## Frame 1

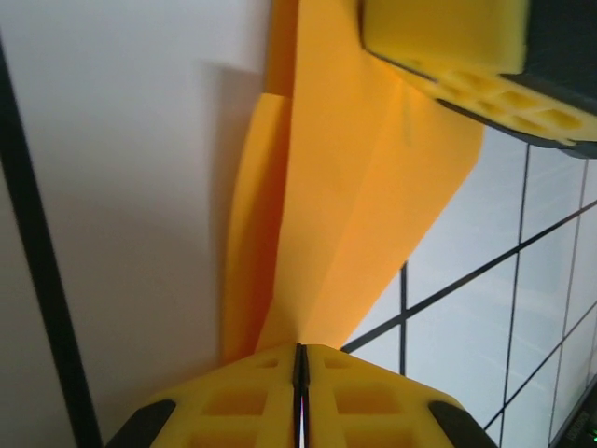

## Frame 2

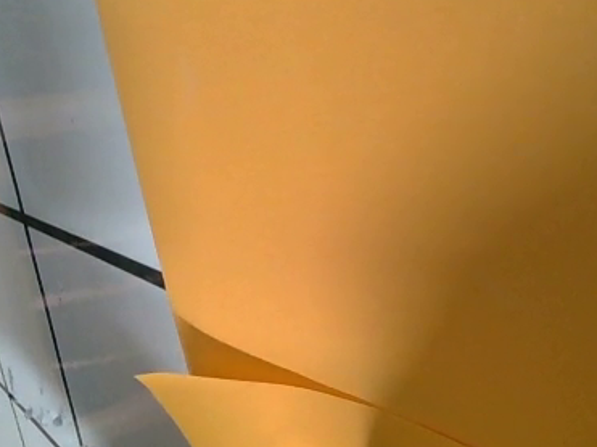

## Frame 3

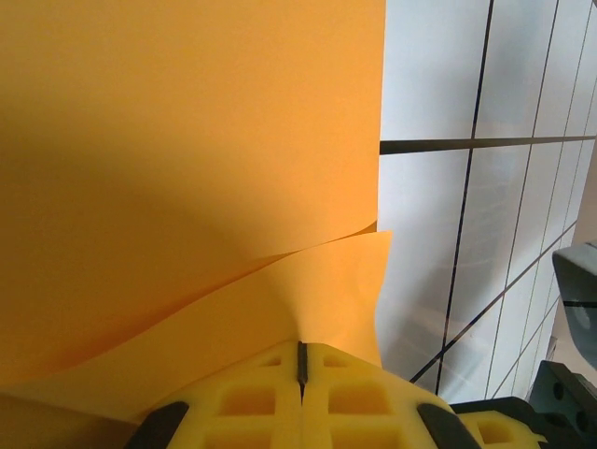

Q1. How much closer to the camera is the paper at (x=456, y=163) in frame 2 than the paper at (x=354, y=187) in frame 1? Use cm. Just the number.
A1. 3.6

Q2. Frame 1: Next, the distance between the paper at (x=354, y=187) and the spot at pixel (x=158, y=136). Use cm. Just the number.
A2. 5.5

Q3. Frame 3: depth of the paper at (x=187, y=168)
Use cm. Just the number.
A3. 6.4

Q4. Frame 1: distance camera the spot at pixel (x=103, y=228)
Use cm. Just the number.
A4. 6.7

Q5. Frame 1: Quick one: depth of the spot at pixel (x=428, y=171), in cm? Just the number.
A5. 12.7

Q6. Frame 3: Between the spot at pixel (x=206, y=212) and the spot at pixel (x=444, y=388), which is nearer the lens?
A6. spot at pixel (x=206, y=212)

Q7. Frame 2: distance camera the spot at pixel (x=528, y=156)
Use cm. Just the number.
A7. 6.1

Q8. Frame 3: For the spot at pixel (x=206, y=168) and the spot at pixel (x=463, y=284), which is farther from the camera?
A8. spot at pixel (x=463, y=284)

